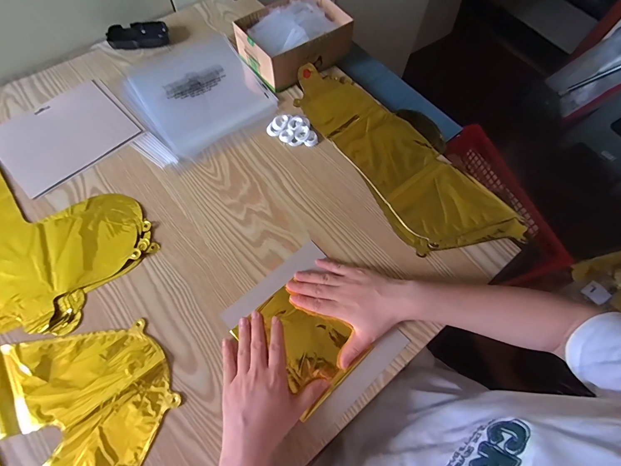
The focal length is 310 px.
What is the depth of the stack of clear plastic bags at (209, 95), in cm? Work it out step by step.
Edges: (145, 121), (246, 65)
Physical span ≈ 21.1 cm
Apparent span = √((246 − 145)² + (121 − 65)²) = 115 px
Depth = focal length × physical span / apparent span = 310 × 21.1 / 115 = 56.9 cm
